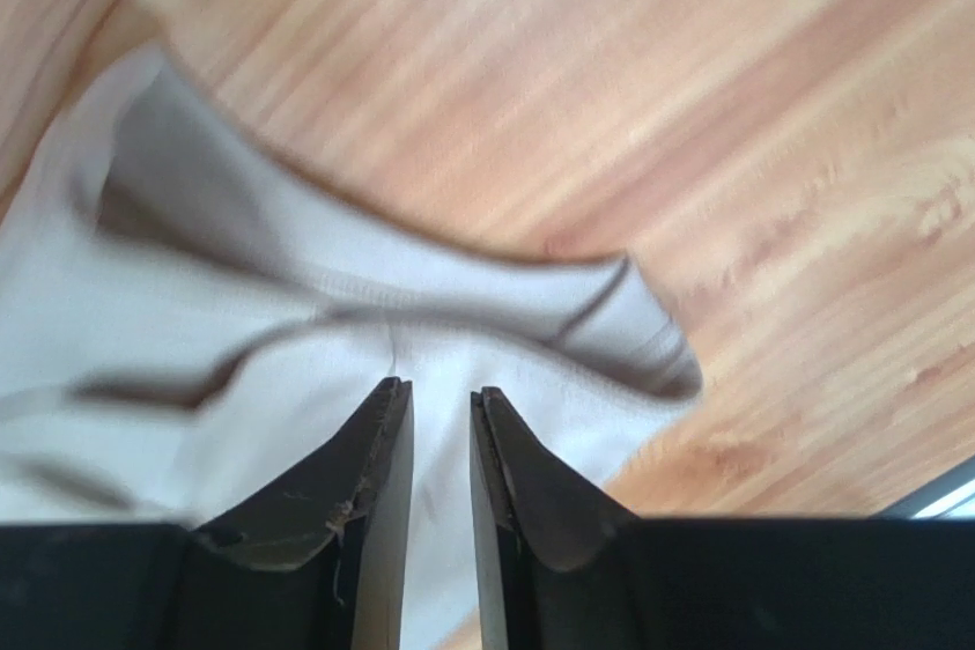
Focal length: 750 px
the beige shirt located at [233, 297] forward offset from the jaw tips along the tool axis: 0.046 m
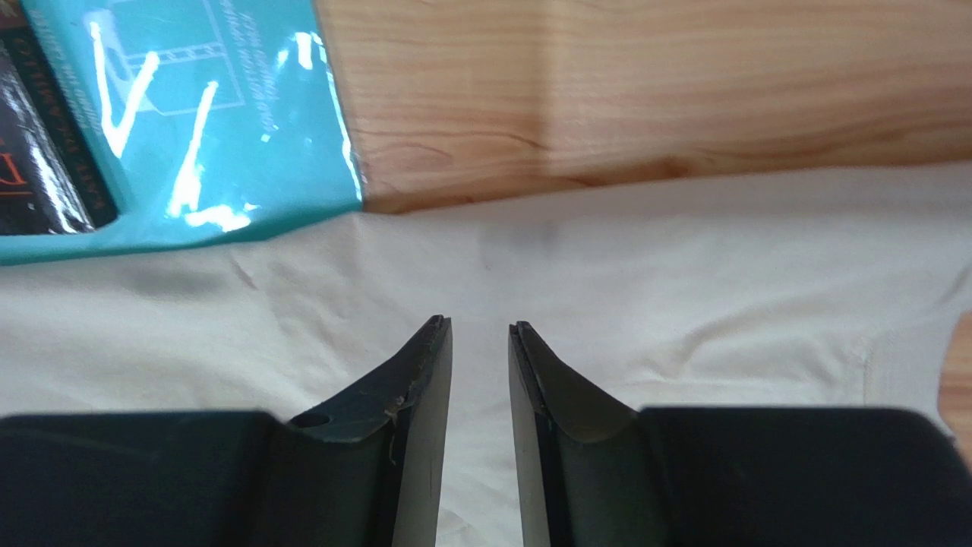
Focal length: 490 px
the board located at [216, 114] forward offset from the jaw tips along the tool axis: 0.071 m
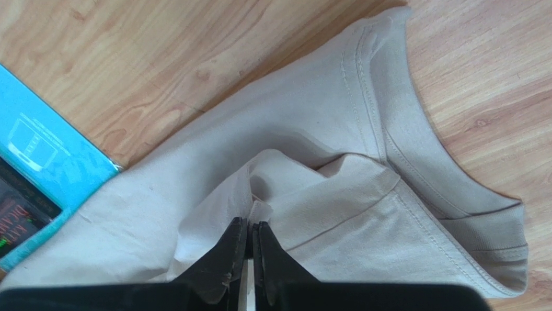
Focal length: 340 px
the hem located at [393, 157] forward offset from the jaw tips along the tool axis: 0.061 m
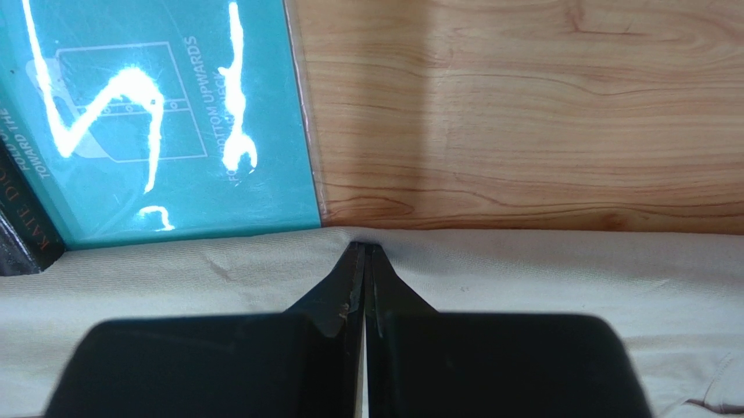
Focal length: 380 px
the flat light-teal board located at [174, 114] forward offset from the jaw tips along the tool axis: 0.014 m
